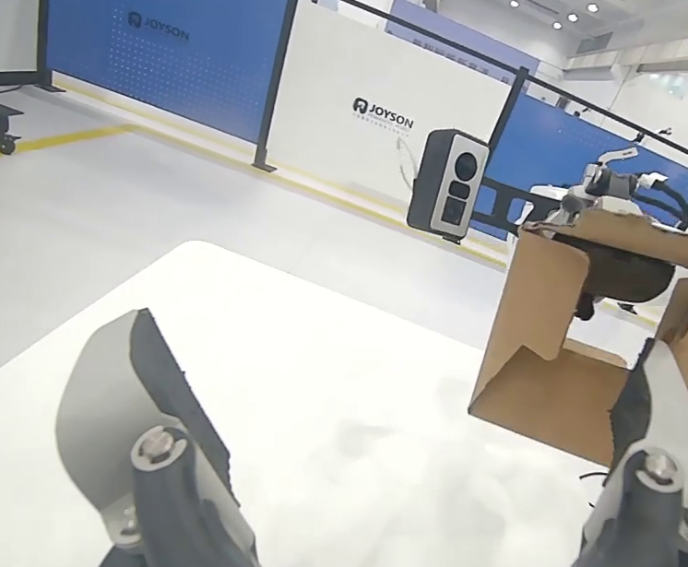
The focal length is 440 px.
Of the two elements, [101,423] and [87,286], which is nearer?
[101,423]

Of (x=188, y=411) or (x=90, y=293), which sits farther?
(x=90, y=293)

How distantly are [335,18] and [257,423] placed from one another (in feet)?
9.285

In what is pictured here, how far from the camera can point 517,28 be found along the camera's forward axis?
557.9 centimetres

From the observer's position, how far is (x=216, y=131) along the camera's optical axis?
319.4 cm

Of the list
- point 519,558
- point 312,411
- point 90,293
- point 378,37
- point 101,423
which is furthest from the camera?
point 378,37

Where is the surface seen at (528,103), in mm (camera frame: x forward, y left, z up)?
(2651, -1131, 1114)

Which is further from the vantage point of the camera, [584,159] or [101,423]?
[584,159]

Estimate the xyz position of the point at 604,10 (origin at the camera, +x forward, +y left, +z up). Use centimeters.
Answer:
(526.2, -325.0, 347.2)

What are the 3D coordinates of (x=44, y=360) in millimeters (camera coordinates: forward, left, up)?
(416, 262, -69)

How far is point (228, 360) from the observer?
0.488 meters

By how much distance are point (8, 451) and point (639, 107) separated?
6.205 meters

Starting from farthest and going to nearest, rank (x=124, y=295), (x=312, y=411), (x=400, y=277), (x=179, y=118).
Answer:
(x=179, y=118) → (x=400, y=277) → (x=124, y=295) → (x=312, y=411)

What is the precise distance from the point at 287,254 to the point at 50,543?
189.5 cm

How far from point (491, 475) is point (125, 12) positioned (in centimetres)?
344.5

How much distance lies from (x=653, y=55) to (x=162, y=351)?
6.614 metres

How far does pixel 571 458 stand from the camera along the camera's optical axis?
51.5 cm

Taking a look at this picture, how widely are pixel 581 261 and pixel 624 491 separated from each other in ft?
0.307

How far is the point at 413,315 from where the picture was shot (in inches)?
78.38

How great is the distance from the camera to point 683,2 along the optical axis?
456.6 centimetres

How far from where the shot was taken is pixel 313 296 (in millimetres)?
666

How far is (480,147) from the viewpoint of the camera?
283 mm

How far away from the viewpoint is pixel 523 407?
168 mm
